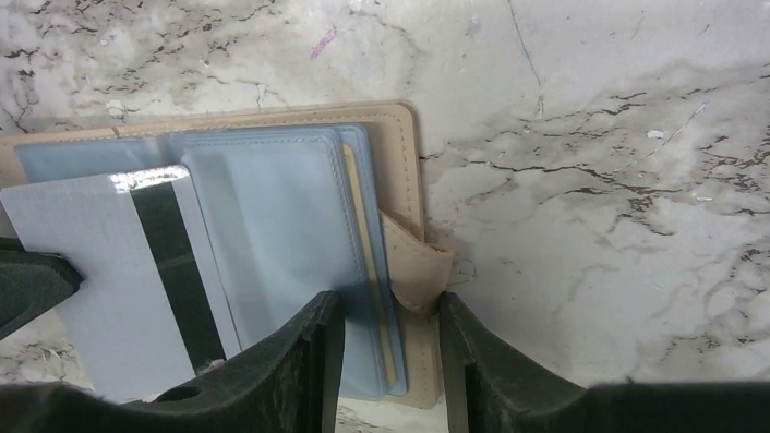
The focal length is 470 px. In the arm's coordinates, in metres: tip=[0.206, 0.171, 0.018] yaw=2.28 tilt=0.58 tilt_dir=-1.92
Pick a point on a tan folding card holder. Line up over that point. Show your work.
Tan folding card holder: at (419, 261)
Where the gripper would land: (390, 302)
Gap right in the picture ≈ 0.010 m
Gap up in the picture ≈ 0.016 m
Picture right, in the arm's axes = (cos(yaw), sin(yaw)) = (cos(2.28), sin(2.28)) = (-0.651, 0.759)
Picture up, in the arm's axes = (-sin(yaw), cos(yaw)) = (-0.759, -0.651)
Move = gap right × picture right + gap up × picture up = 0.010 × (-0.651, 0.759) + 0.016 × (-0.759, -0.651) = (-0.019, -0.003) m
Target = tip + move = (0.206, 0.171) + (-0.019, -0.003) = (0.187, 0.168) m
Distance to move = √((-0.019)² + (-0.003)²) = 0.019 m
Lined up before moving (within 0.02 m)? 0.019 < 0.02, so yes
